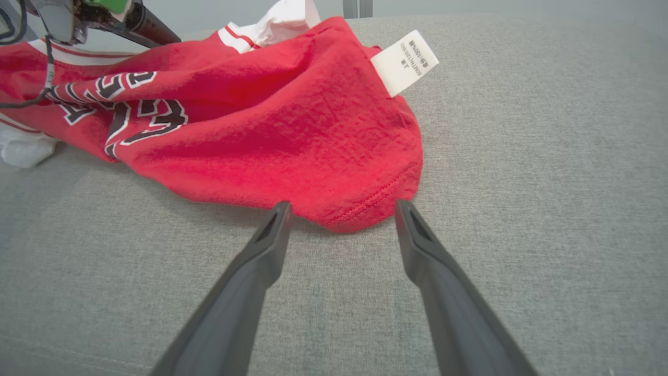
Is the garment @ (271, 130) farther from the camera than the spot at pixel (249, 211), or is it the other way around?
The spot at pixel (249, 211).

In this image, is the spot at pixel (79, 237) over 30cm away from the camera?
No.

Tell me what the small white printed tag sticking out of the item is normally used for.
It normally gives information about the item, such as its material, size or care instructions.

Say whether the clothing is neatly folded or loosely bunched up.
Loosely bunched up

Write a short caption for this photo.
Gripper approaching a red jersey on grey fabric

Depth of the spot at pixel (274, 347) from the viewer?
~14.3cm.

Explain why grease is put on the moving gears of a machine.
Grease reduces friction and wear where the gear teeth rub together.

